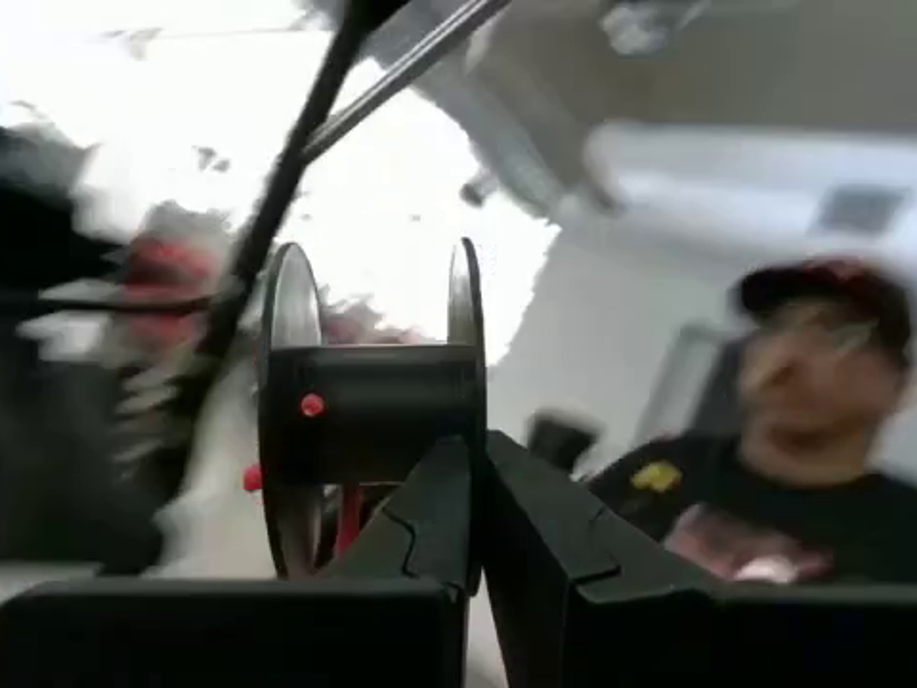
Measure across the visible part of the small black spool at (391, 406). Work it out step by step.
True span ≈ 3.9 cm
Edge pixels: (258, 411), (484, 404)
Span in the image = √((484 - 258)² + (411 - 404)²) = 226 px
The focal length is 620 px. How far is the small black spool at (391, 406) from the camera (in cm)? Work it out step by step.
Distance from the camera = focal length × true span / span in the image = 620 × 3.9 / 226 = 10.7 cm
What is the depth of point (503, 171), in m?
3.75
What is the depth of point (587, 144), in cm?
338.8
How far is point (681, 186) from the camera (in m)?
3.22
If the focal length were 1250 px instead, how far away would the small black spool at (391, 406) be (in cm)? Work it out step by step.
Distance from the camera = focal length × true span / span in the image = 1250 × 3.9 / 226 = 21.6 cm
